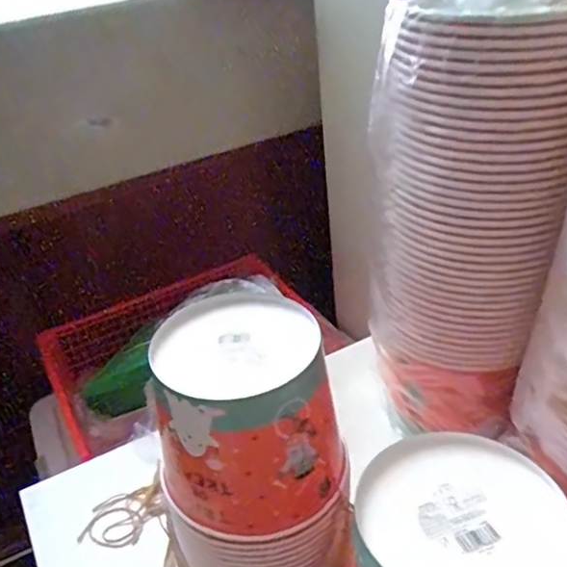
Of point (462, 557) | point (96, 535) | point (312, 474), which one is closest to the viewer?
point (462, 557)

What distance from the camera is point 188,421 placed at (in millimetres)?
408

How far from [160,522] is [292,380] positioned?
276 mm

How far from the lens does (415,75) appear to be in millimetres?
448

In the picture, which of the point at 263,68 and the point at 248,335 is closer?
the point at 248,335

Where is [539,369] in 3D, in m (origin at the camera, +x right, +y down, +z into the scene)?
(0.195, 0.066, 0.450)

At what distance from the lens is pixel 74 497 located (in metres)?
0.605

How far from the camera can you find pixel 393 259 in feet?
1.864

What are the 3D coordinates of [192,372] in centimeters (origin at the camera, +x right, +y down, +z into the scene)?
(-6.6, 6.4, 42.0)

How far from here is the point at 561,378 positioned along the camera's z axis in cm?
42.6

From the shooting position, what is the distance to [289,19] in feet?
3.843

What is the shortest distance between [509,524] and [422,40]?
0.337m

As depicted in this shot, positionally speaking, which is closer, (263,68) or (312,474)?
(312,474)

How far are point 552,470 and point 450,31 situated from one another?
0.336 meters

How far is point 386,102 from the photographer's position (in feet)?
1.633

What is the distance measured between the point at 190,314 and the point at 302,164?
0.635 metres

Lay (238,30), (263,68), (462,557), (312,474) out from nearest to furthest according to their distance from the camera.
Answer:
1. (462,557)
2. (312,474)
3. (238,30)
4. (263,68)

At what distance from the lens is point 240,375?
1.359 ft

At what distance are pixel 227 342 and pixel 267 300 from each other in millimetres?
48

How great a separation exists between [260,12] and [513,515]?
3.310 ft

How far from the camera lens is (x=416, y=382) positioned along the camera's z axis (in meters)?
0.618

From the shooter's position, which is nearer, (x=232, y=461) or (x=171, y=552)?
(x=232, y=461)

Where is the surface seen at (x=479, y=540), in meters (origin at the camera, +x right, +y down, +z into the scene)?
(0.119, 0.156, 0.353)
